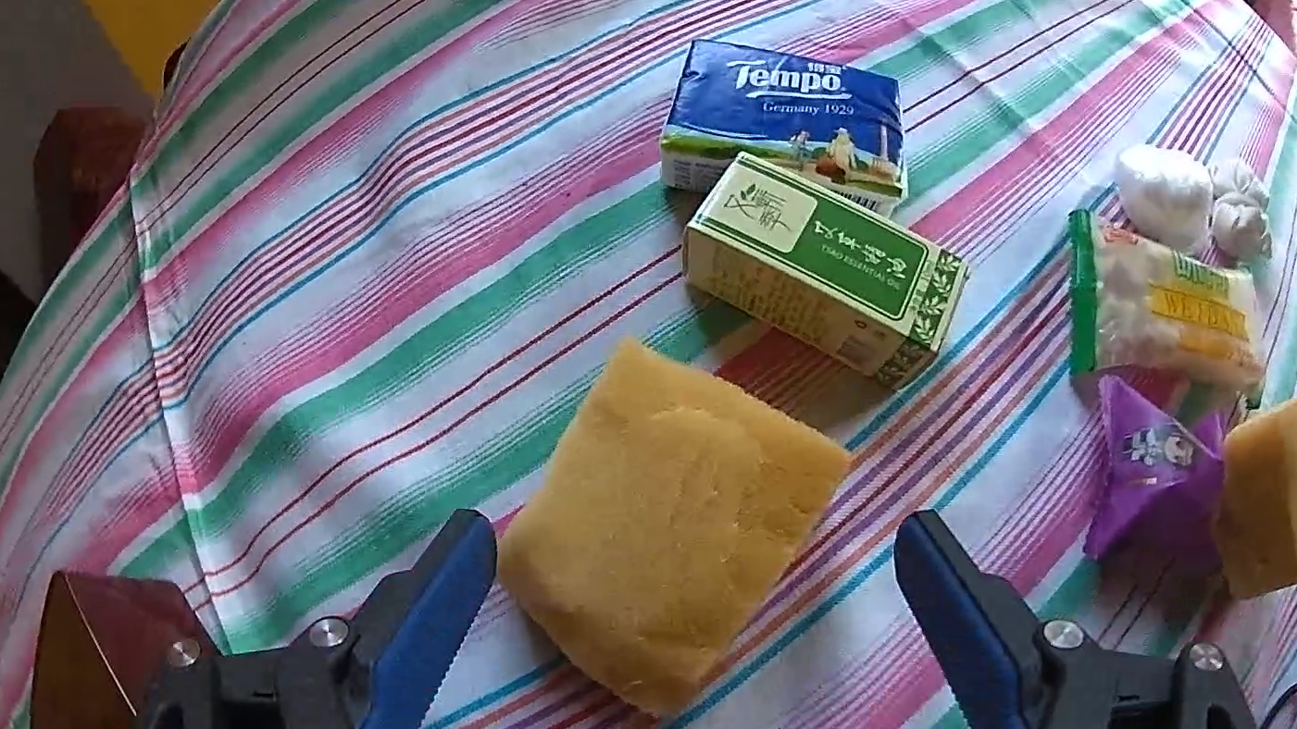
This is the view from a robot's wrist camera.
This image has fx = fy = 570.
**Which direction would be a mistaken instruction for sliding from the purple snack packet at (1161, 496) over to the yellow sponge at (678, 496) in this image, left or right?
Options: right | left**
right

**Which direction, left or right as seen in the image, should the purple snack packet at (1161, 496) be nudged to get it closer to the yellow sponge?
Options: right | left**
left

